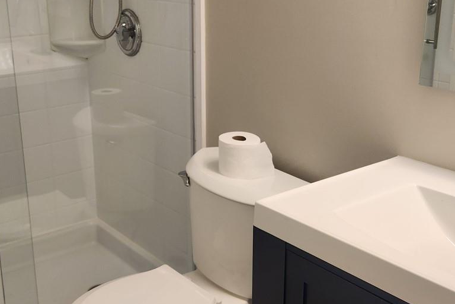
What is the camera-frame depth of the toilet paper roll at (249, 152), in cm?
179.5
